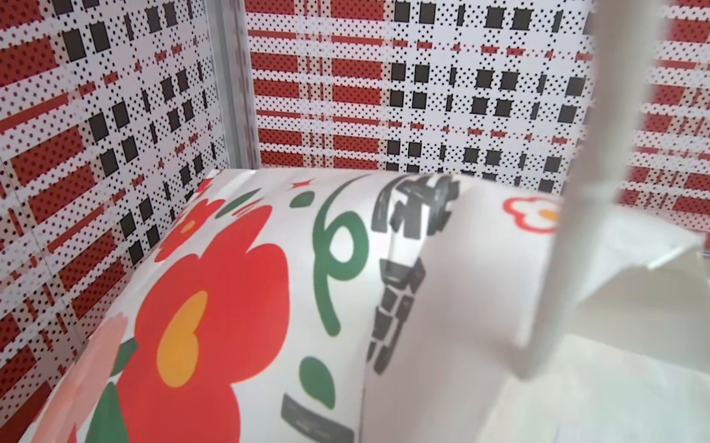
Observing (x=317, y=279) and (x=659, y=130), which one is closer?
(x=317, y=279)

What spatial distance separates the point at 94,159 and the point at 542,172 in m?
0.54

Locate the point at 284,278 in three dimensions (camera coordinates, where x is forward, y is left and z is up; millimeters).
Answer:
(124, 20, -15)

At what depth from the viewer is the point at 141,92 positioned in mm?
463

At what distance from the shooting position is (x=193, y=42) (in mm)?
539

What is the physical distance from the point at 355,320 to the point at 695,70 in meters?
0.58

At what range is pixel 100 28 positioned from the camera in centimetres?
39.8

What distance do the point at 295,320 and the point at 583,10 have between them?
52.7 centimetres

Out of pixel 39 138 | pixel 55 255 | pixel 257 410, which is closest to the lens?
pixel 257 410

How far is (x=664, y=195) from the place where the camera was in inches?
23.15

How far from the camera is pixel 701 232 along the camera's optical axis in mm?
601

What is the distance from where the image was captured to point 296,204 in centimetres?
14.4

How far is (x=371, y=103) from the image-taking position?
24.01 inches

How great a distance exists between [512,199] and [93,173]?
0.42m

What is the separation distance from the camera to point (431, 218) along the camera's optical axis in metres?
0.11

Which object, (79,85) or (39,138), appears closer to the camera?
(39,138)

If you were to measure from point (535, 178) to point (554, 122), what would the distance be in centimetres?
7.9

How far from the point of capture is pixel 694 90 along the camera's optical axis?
0.51m

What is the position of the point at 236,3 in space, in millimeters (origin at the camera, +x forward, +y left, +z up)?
(560, 149, 257)

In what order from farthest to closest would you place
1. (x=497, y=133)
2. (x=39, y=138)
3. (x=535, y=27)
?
(x=497, y=133) → (x=535, y=27) → (x=39, y=138)

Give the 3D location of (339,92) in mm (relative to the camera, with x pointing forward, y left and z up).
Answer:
(609, 21, 165)

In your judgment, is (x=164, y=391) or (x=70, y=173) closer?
(x=164, y=391)

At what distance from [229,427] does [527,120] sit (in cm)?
55.9
